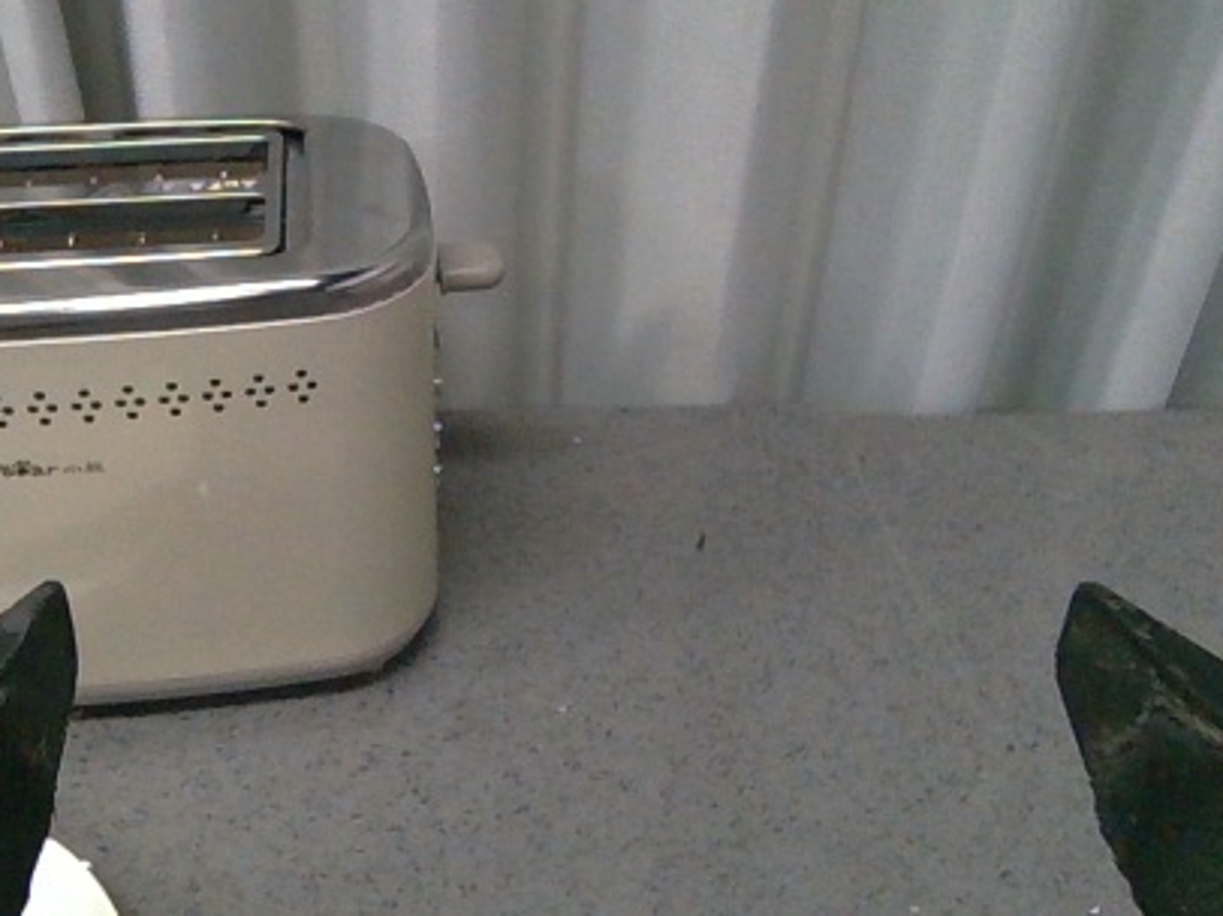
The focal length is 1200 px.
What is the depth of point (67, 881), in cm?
37.1
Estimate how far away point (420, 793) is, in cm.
41.9
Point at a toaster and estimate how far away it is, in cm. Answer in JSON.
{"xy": [118, 363], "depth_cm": 36.2}
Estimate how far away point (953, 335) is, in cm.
61.8
